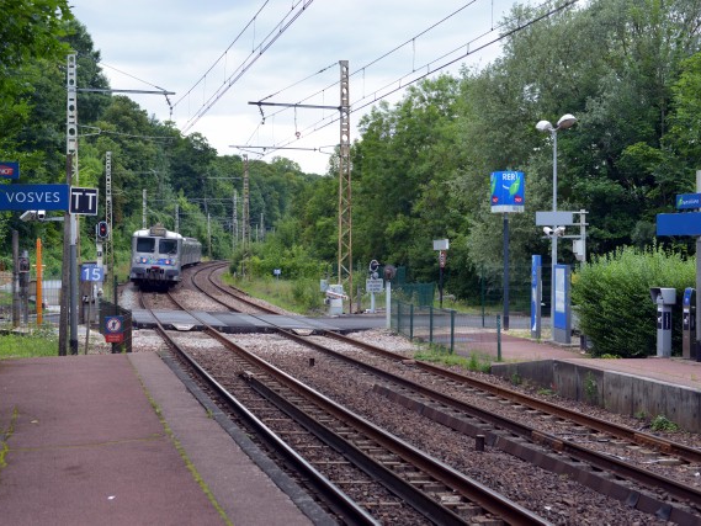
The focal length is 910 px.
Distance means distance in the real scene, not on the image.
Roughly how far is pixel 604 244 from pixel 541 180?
409 cm

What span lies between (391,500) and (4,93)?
6884 mm

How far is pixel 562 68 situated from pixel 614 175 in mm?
6122

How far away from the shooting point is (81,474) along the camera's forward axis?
8.52m

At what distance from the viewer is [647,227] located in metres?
38.0

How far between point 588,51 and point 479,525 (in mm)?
37981

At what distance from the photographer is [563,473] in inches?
415

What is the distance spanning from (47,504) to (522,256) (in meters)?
37.2

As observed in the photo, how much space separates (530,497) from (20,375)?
9.63 meters

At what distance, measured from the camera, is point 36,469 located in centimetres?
873

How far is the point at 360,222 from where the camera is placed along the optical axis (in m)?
63.9

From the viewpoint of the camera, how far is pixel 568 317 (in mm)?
23130

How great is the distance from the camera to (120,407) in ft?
40.0

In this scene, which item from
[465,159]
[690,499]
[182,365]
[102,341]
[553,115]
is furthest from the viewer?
[465,159]

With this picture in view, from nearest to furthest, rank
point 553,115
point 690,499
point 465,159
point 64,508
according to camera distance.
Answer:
point 64,508 < point 690,499 < point 553,115 < point 465,159

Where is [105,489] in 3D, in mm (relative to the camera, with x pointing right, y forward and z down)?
(-2135, 7979, 1974)

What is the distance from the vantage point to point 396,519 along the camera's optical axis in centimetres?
842

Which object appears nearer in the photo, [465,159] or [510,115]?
[510,115]

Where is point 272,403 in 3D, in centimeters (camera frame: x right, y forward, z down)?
(-131, 1549, 238)

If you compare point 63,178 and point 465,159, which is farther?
point 465,159

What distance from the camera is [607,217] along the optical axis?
131 feet

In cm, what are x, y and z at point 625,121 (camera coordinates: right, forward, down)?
(1191, 3960, -614)
